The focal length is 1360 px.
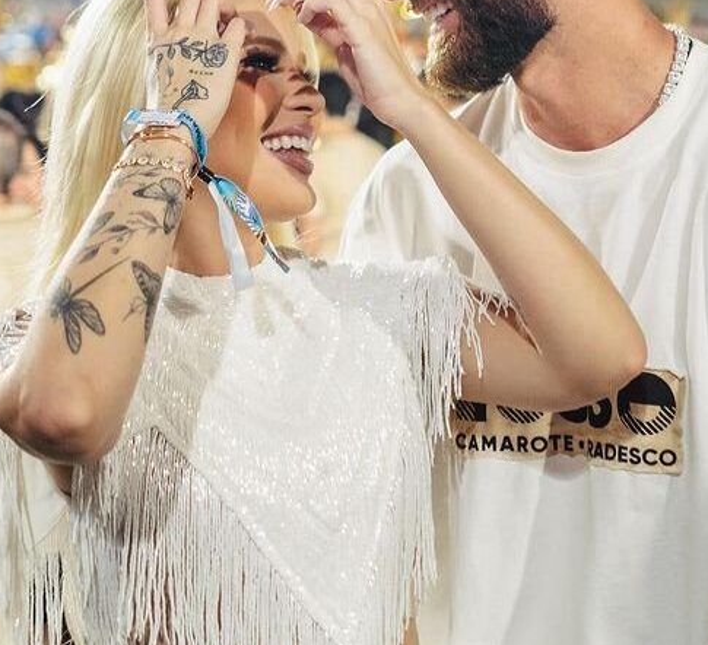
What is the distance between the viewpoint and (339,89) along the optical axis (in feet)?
22.9

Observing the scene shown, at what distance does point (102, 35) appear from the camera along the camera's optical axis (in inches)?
69.9

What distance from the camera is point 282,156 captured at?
1805mm

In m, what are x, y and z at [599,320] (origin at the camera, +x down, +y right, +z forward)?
(0.00, 0.28, 1.55)

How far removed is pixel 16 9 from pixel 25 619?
1924cm

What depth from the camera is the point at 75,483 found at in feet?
5.48

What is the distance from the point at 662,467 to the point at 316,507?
0.43 metres

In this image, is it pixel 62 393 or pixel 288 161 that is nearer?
pixel 62 393

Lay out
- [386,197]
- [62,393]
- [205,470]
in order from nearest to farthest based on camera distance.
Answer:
1. [62,393]
2. [205,470]
3. [386,197]

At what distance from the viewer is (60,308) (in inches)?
55.8

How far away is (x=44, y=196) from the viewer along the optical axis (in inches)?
73.6

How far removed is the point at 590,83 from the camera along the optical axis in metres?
1.82

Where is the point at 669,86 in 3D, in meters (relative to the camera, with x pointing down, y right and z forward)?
(-0.31, 0.42, 1.77)

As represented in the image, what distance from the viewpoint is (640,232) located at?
1.75 metres

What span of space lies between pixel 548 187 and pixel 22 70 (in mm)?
12865

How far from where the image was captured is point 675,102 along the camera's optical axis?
1.75 meters

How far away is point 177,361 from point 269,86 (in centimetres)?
39

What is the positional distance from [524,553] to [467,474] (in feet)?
0.43

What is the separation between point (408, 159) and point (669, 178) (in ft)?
1.45

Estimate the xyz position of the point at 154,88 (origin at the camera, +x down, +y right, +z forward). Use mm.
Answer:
(-263, -224, 1532)

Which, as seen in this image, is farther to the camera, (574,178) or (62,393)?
(574,178)

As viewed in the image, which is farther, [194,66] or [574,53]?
[574,53]

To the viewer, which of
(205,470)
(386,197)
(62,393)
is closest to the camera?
(62,393)
